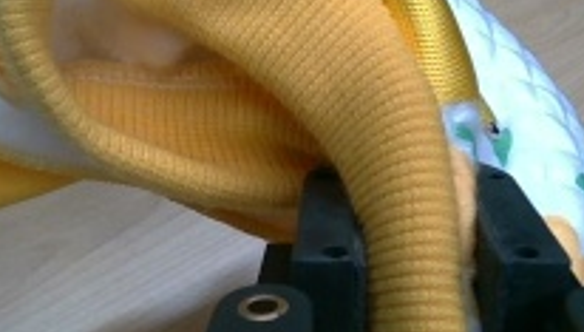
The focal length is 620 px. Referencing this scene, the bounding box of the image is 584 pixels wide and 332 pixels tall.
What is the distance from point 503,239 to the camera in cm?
7.5

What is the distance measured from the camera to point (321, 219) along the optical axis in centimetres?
8.2

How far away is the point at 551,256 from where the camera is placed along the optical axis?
2.80 inches

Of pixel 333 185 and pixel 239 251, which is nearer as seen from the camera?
pixel 333 185

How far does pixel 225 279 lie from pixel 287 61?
19.1cm

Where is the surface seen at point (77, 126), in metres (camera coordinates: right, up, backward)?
(-0.029, 0.005, -0.088)

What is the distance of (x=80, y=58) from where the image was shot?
9.4cm

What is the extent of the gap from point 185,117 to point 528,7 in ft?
1.31

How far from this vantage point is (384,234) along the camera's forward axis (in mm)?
78

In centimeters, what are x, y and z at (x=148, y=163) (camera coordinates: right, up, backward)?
(-2.0, 0.0, -9.1)

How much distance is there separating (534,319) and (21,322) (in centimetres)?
21.3

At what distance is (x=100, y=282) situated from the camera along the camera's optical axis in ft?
0.82

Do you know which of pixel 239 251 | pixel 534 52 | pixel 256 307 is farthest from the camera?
pixel 534 52

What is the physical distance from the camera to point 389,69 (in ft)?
0.26

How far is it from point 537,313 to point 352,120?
0.108ft

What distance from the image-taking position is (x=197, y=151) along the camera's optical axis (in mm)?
95

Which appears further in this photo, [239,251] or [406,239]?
[239,251]

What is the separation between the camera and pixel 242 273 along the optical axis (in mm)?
263

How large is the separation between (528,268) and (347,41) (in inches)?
1.42

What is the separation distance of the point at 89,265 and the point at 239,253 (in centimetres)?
6.1

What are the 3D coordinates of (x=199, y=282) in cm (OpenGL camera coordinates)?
(-3.7, -4.8, -25.7)

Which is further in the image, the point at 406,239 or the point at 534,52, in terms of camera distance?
the point at 534,52

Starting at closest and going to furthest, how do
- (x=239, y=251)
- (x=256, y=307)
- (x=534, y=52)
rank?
1. (x=256, y=307)
2. (x=239, y=251)
3. (x=534, y=52)
